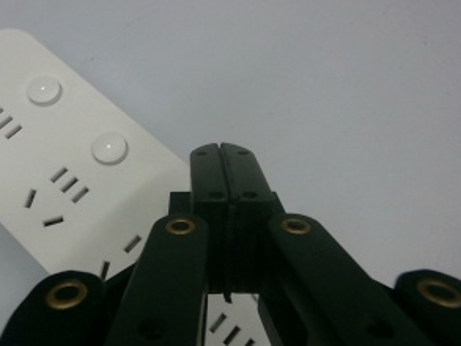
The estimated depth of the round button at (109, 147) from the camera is 143 mm.
